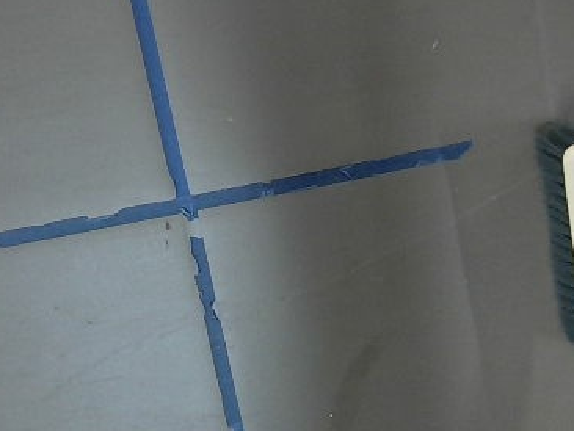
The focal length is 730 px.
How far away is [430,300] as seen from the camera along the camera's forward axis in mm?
489

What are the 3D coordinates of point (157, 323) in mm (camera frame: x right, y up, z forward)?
(-86, -72, 488)

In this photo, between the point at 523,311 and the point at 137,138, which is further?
the point at 523,311

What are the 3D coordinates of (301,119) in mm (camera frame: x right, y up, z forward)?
(9, 60, 458)

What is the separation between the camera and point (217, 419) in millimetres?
505

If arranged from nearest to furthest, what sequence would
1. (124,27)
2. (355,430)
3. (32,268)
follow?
1. (124,27)
2. (32,268)
3. (355,430)

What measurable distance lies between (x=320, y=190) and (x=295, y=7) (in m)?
0.115

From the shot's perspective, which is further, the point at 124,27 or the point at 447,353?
the point at 447,353

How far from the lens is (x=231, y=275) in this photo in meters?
0.482

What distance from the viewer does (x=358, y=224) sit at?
0.476 metres

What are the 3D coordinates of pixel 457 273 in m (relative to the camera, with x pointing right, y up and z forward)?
(0.113, -0.038, 0.485)

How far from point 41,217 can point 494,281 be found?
0.977 feet

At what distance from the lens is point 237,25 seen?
1.455 feet

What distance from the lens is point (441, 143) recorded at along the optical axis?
1.522 ft

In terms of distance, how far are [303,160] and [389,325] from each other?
126 millimetres

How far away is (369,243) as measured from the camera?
0.479m

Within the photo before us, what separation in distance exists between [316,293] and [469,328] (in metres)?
0.107

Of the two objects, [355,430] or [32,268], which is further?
[355,430]

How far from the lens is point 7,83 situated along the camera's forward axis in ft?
1.470

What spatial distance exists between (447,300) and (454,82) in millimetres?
144

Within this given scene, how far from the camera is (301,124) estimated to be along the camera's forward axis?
1.506 feet

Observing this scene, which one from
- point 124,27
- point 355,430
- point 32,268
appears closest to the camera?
point 124,27

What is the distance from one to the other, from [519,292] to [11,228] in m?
0.334
